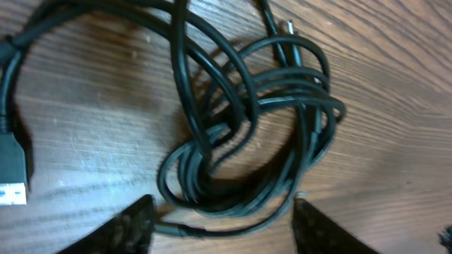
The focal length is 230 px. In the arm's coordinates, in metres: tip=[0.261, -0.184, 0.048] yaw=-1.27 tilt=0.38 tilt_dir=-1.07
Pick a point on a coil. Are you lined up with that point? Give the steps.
Coil: at (254, 120)
Where the gripper would land: (195, 154)
Gap right in the picture ≈ 0.026 m
Gap up in the picture ≈ 0.026 m
Picture right, in the arm's axes = (cos(yaw), sin(yaw)) = (cos(-1.27), sin(-1.27)) = (0.296, -0.955)
Picture up, in the arm's axes = (-sin(yaw), cos(yaw)) = (0.955, 0.296)
Move = gap right · picture right + gap up · picture up = 0.026 · (0.296, -0.955) + 0.026 · (0.955, 0.296) = (0.033, -0.017) m
New position = tip + move = (0.261, -0.184) + (0.033, -0.017) = (0.294, -0.201) m
Distance to move = √(0.033² + (-0.017)²) = 0.037 m
Lined up (within 0.02 m)? 0.037 ≥ 0.02, so no
